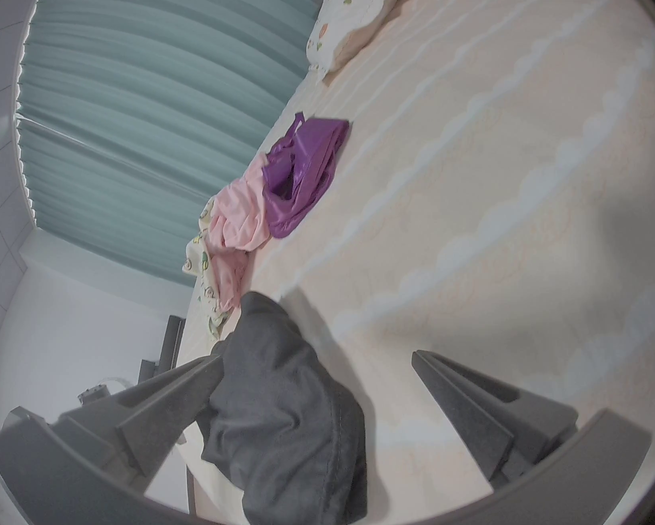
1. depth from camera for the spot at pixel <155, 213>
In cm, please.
156.4 cm
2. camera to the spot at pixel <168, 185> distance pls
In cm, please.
139.3 cm
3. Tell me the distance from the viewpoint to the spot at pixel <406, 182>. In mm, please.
147 mm
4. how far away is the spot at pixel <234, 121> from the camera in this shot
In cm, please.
116.1 cm
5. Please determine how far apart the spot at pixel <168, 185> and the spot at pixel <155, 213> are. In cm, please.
39.8 cm
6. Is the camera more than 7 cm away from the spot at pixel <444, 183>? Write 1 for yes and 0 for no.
1
